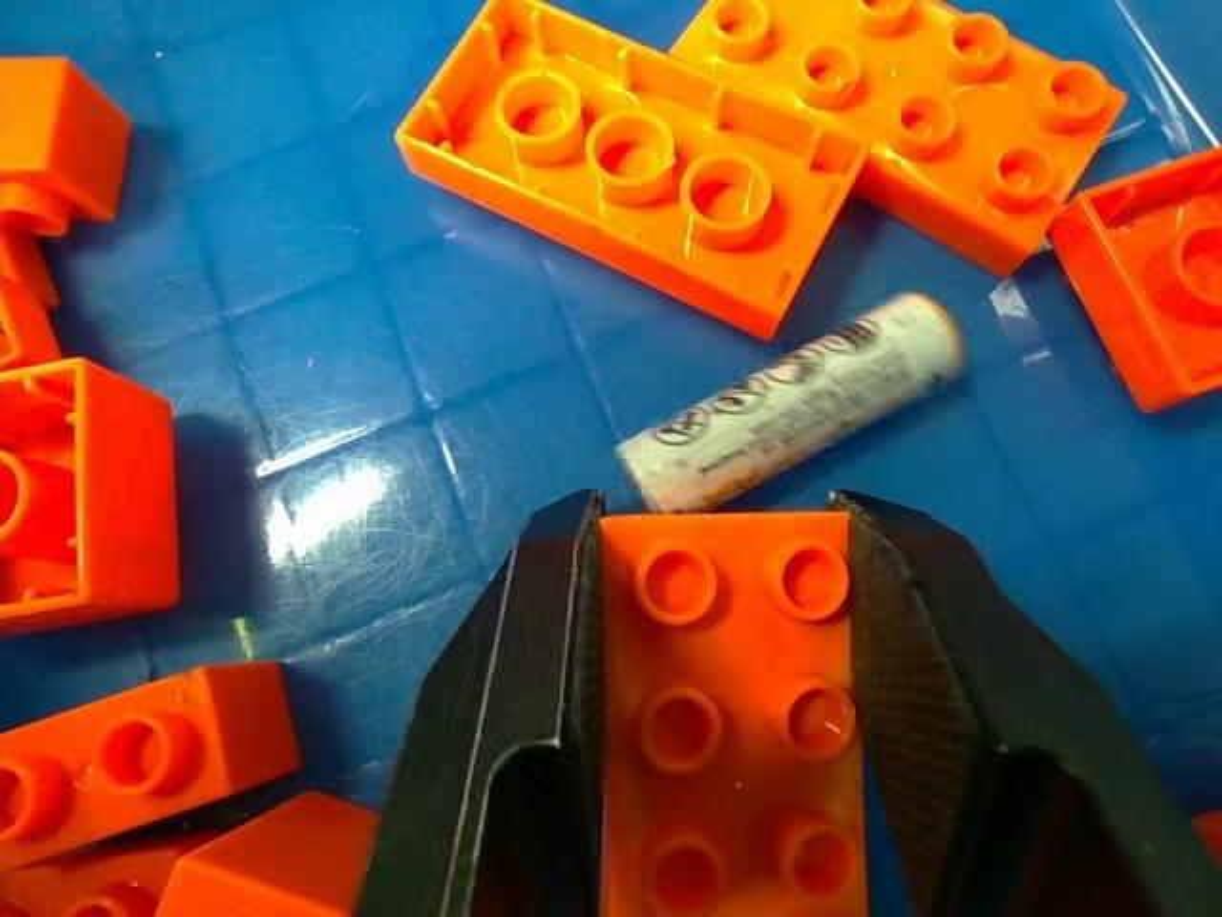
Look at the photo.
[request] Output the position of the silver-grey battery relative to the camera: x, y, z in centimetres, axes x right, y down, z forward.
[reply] (4.2, -1.5, 10.6)
